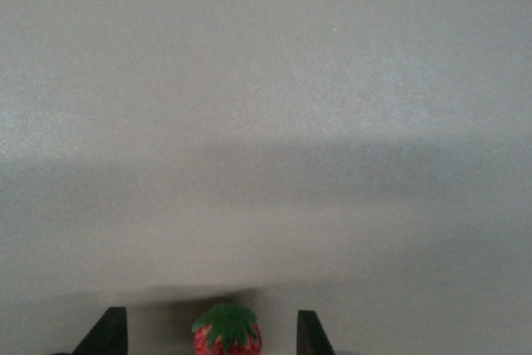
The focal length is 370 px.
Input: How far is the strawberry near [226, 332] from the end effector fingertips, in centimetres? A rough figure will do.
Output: 1
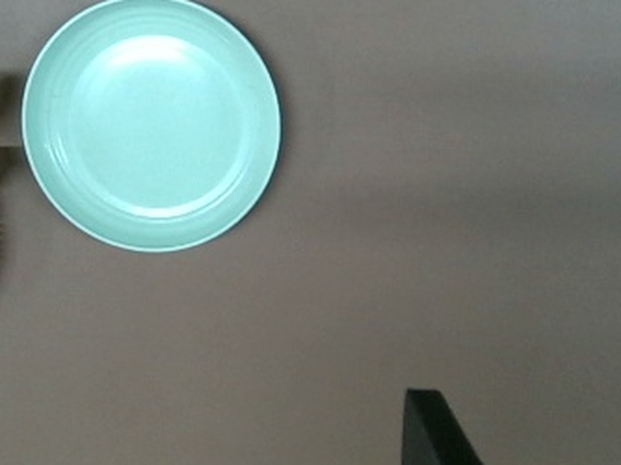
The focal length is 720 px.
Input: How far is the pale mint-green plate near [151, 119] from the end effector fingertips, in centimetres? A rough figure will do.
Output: 42
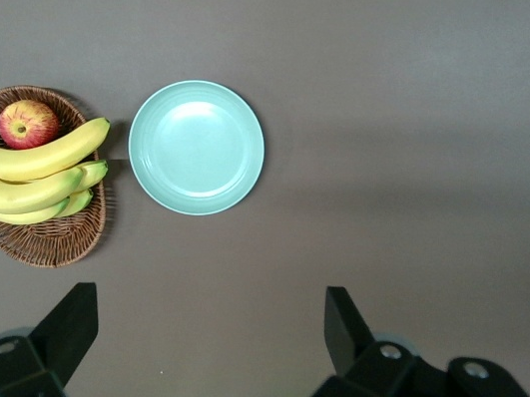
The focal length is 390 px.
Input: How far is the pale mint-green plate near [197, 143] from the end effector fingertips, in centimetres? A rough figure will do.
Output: 43
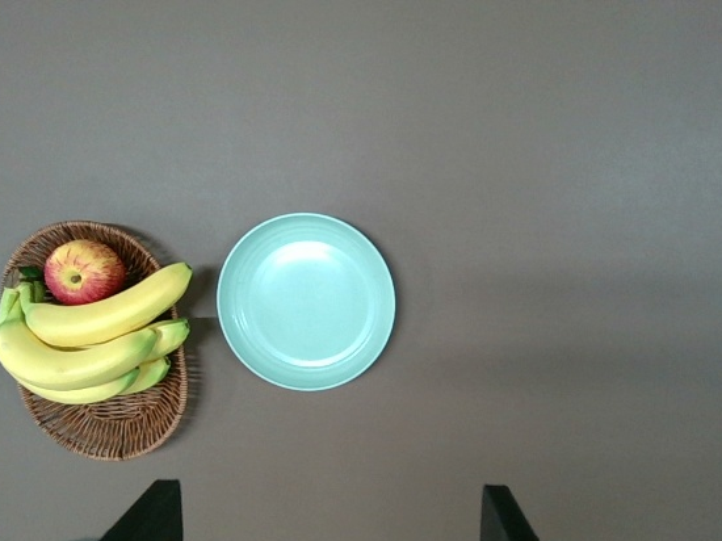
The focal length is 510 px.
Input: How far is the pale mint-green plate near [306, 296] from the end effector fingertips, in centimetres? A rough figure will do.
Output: 43
